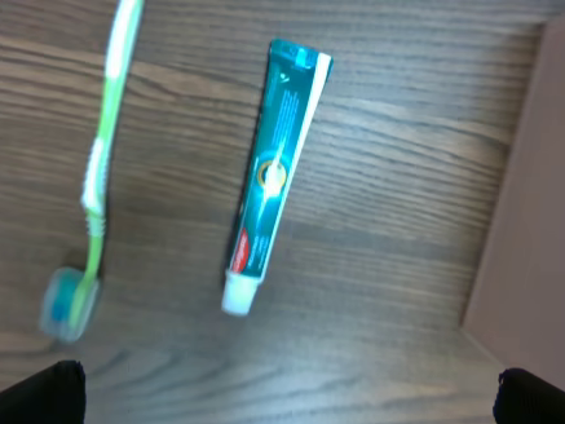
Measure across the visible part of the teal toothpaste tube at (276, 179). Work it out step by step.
Actual size ≈ 13.4 cm
Edges: (254, 296), (302, 47)
Size in the image = √((302 − 254)² + (296 − 47)²) = 254 px
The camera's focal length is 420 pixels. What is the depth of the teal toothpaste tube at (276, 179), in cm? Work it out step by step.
Distance from the camera = focal length × actual size / size in the image = 420 × 13.4 / 254 = 22.2 cm
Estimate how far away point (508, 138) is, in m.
0.24
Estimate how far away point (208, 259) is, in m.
0.24
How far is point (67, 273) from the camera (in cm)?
22.9
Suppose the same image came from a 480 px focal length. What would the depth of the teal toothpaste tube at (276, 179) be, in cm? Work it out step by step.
Distance from the camera = focal length × actual size / size in the image = 480 × 13.4 / 254 = 25.3 cm
